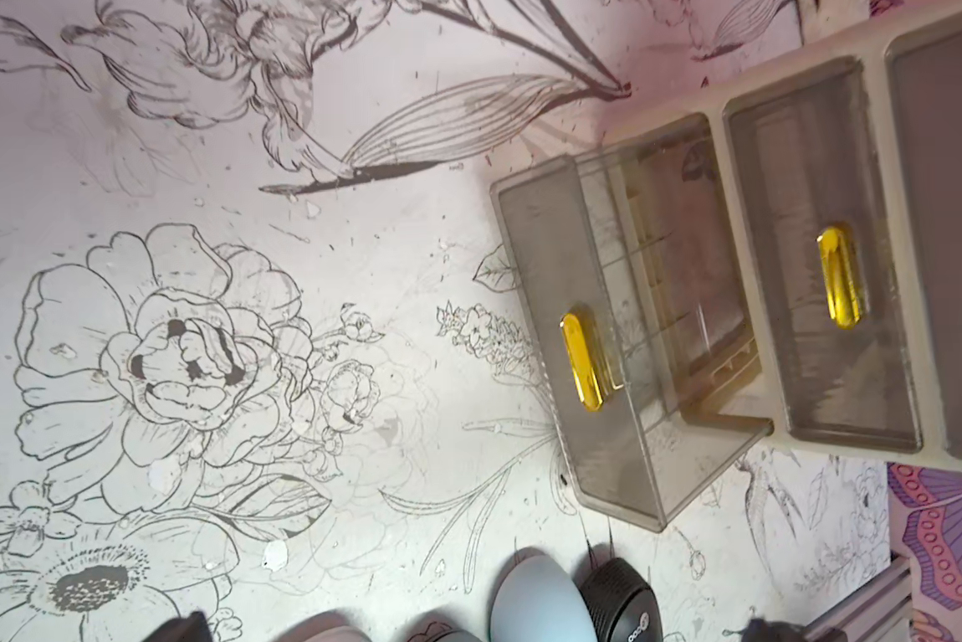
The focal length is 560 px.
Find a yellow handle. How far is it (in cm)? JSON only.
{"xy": [582, 342], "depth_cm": 28.7}
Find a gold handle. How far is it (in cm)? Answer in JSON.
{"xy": [838, 259], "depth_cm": 25.9}
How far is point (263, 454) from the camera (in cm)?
24.3
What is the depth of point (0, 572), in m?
0.190
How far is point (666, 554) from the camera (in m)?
0.409
